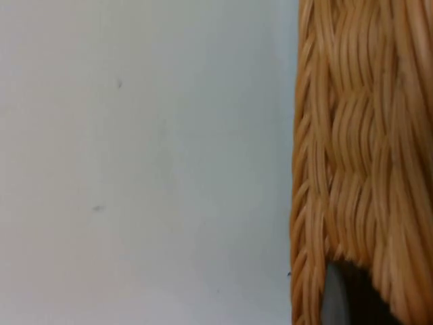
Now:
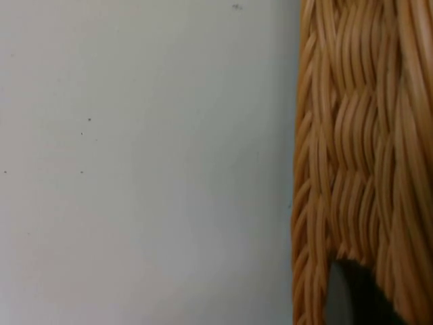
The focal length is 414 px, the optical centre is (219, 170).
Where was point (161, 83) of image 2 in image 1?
[26, 298]
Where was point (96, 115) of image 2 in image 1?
out of view
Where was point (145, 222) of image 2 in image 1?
out of view
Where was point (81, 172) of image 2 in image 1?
out of view
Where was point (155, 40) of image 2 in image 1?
[15, 261]
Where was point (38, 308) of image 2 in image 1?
out of view
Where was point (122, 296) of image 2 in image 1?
out of view
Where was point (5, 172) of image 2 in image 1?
out of view
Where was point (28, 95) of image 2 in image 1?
out of view
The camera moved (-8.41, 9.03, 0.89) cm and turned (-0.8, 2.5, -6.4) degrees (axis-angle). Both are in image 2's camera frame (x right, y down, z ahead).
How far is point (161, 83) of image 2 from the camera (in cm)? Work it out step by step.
Same point in image 1: (26, 298)
Lens distortion: small
Without the rotation = (26, 298) rotated by (0.8, -2.5, 6.4) degrees = (-9, 271)
Parallax in y = 271 - 83 = 188 px
Pixels from centre = 271 - 170 = 101 px
Depth = (focal length * move down - pixels from centre * move ahead) / parallax = (414 * 9.03 - 101 * 0.89) / 188 = (3738.42 - 89.89) / 188 = 3648.53 / 188 = 19.4 cm
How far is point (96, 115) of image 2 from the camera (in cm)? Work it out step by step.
Same point in image 1: out of view, so can't triangulate
Depth by eye: about 17.8 cm
